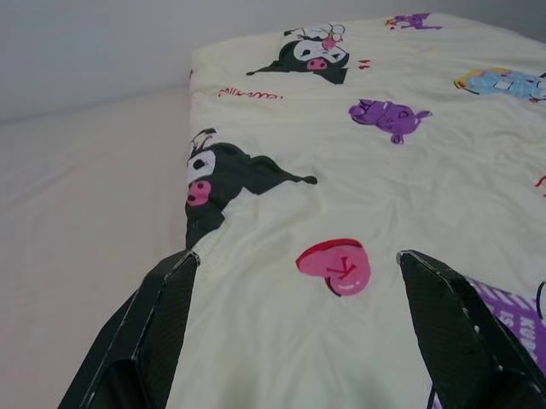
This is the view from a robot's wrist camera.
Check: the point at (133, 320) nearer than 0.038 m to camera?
No
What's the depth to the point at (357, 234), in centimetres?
36.9 cm, roughly.
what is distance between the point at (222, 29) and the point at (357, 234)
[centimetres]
Looks like 69.0 cm.
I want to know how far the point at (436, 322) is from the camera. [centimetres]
Depth: 9.0 cm.
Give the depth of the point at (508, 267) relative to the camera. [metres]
Roughly 0.314 m.
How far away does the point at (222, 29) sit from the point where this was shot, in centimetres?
The depth is 83.9 cm.
